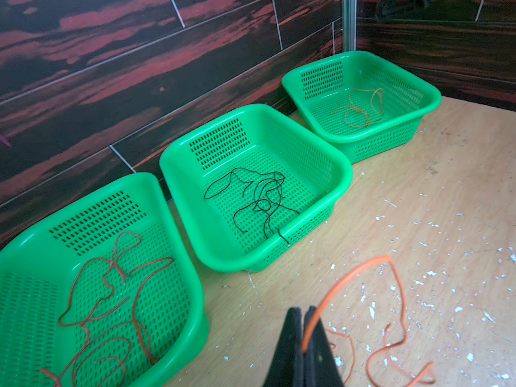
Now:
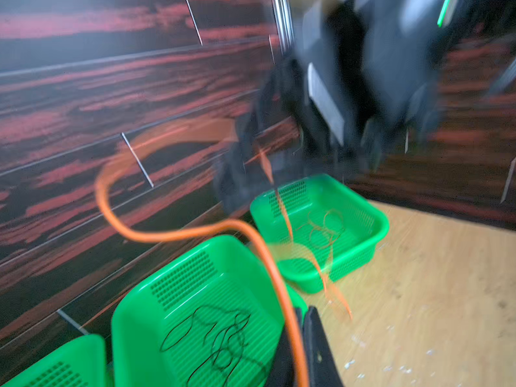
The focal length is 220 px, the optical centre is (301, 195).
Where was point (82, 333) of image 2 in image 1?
[135, 172]
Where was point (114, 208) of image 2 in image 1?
[147, 44]
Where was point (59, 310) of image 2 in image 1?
[111, 146]
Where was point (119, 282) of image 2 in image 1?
[161, 133]
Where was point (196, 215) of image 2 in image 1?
[228, 77]
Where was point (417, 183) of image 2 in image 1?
[475, 68]
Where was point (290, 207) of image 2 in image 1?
[324, 89]
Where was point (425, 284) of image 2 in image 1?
[464, 163]
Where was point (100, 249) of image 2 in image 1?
[139, 91]
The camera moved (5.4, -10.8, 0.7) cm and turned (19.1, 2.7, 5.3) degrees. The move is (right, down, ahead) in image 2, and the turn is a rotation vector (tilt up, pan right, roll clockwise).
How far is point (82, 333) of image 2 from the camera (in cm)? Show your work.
In image 1: (135, 172)
Lens distortion: small, but non-square pixels can throw off triangulation
Depth ≈ 42.7 cm
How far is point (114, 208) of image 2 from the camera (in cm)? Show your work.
In image 1: (147, 44)
Lens distortion: small, but non-square pixels can throw off triangulation
Depth ≈ 42.7 cm
